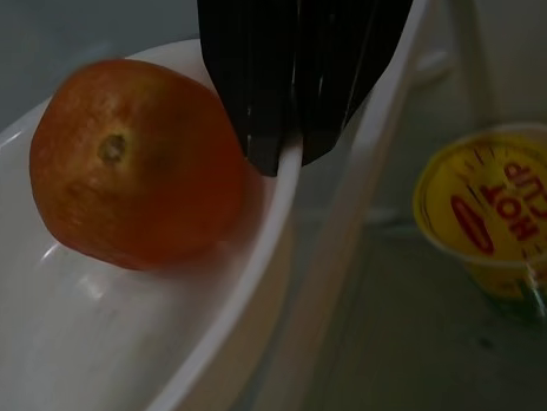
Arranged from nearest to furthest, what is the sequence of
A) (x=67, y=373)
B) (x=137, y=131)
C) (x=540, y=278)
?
1. (x=137, y=131)
2. (x=67, y=373)
3. (x=540, y=278)

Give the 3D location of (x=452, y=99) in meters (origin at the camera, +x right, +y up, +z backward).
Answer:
(0.105, 0.062, -0.288)

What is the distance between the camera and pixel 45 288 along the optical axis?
178 millimetres

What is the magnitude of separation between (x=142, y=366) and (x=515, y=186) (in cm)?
23.0

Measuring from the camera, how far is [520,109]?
0.909ft

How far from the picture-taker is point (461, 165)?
0.286m

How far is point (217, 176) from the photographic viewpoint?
0.413 feet

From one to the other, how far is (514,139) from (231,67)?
0.812 ft

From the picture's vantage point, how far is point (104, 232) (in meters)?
0.124

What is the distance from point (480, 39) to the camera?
0.824 ft

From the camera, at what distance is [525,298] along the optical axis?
263 mm

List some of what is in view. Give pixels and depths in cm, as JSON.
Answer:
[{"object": "onion", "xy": [134, 163], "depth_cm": 11.7}]

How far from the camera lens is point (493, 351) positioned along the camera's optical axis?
31.0 cm

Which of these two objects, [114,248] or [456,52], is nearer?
[114,248]

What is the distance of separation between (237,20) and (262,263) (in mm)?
38

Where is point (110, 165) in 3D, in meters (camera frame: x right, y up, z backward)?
(-0.041, 0.010, -0.116)

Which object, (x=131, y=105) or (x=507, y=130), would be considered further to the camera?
(x=507, y=130)

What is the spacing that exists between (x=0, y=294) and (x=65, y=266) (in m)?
0.029
